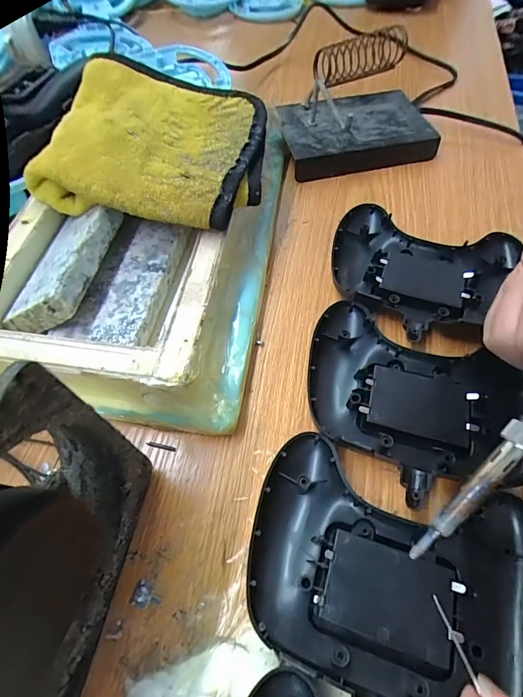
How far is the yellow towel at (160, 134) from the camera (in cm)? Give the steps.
Edge pixels: (27, 164), (263, 164)
Physical size ≈ 16.0 cm
Apparent size = 263 - 27 = 236 px
Focal length ≈ 380 px
Distance from the camera = focal length × physical size / apparent size = 380 × 16.0 / 236 = 25.8 cm
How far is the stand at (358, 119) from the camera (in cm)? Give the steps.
Edge pixels: (294, 176), (440, 137)
Physical size ≈ 13.4 cm
Apparent size = √((440 - 294)² + (176 - 137)²) = 151 px
Distance from the camera = focal length × physical size / apparent size = 380 × 13.4 / 151 = 33.7 cm
